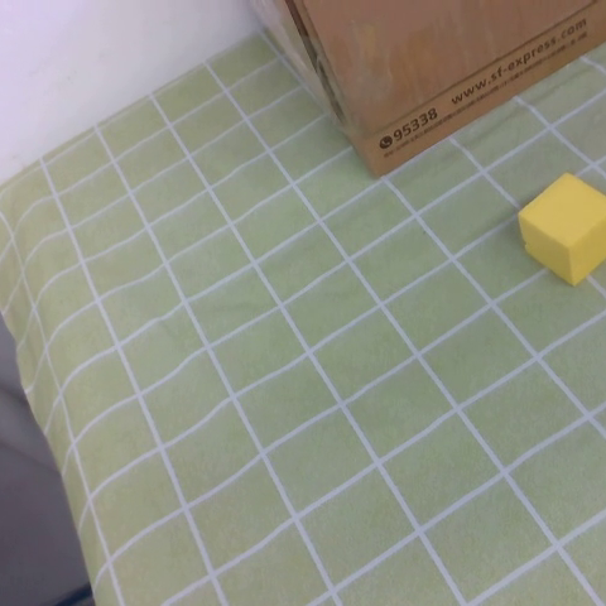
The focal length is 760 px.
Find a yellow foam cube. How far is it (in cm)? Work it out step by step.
Pixel: (570, 225)
Opposite edges: (537, 260), (603, 194)
Size in the image = sqrt((603 - 537)**2 + (260 - 194)**2) = 93 px
Physical size ~ 4.8 cm
Depth = focal length * physical size / size in the image = 760 * 4.8 / 93 = 39.2 cm
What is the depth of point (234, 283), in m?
0.47
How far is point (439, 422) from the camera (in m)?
0.38
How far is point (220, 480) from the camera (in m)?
0.40
